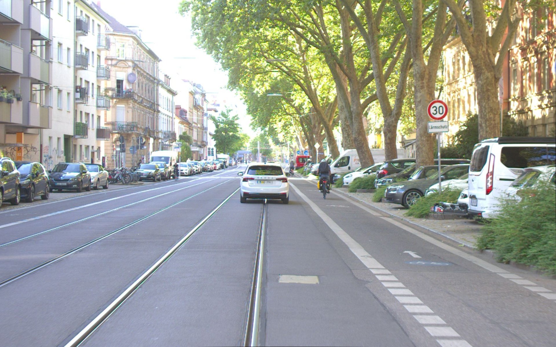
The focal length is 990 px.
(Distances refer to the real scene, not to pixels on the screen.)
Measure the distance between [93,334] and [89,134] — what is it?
70039 millimetres

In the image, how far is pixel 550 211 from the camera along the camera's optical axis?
15.0 metres

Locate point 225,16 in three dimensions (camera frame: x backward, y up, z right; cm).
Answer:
(-6289, 970, -323)

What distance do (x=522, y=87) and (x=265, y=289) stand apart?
59.7 metres

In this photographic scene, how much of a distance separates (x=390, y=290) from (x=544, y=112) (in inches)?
2055

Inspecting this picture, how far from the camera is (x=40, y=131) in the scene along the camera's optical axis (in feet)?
217

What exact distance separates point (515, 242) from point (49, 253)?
7368 mm

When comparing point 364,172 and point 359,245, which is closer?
point 359,245

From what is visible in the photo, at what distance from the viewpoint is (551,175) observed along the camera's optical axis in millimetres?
18912

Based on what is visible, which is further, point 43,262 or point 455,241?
point 455,241

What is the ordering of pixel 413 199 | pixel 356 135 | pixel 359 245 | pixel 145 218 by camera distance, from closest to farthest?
pixel 359 245 < pixel 145 218 < pixel 413 199 < pixel 356 135

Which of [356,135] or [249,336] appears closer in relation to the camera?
[249,336]

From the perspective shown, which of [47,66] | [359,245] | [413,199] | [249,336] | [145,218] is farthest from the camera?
[47,66]

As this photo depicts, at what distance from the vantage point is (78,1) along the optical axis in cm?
7547

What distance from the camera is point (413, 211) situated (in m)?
28.7

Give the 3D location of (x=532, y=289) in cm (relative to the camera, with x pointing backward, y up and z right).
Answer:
(-1236, -148, 320)

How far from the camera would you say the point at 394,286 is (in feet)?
40.1

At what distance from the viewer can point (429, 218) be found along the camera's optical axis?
2669cm

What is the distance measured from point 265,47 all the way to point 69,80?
47.4 feet

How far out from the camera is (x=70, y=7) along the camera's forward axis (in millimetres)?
72649

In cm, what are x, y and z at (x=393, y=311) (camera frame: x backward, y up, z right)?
(-1017, -145, 120)

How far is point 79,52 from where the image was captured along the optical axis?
7557cm

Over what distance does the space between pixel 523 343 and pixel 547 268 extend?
5.94 metres
